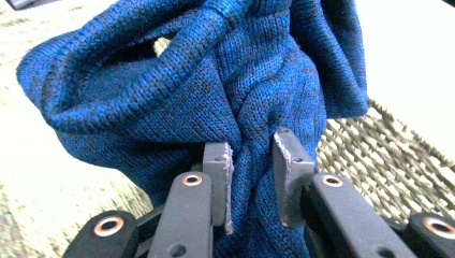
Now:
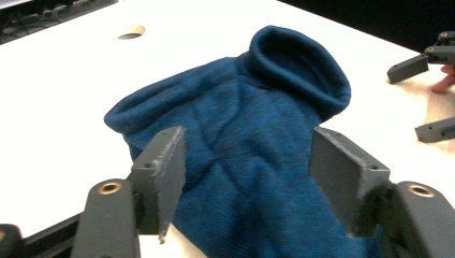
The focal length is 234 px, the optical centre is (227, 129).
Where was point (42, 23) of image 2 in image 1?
out of view
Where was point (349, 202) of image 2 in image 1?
on the gripper
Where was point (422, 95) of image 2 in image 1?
out of view
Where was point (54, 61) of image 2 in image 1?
out of view
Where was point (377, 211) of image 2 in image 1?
on the gripper
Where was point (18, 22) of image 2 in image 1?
out of view
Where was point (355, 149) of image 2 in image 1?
on the gripper
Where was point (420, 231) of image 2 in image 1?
on the gripper
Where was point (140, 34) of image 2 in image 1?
out of view
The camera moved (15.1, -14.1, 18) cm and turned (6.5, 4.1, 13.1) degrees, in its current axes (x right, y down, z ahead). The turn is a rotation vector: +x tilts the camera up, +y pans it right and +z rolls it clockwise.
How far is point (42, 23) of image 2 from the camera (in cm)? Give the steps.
In image 1: out of view, so can't triangulate
Estimated depth ≈ 151.8 cm
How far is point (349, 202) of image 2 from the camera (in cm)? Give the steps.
In image 1: it moves with the camera, so can't triangulate
Estimated depth ≈ 7.6 cm
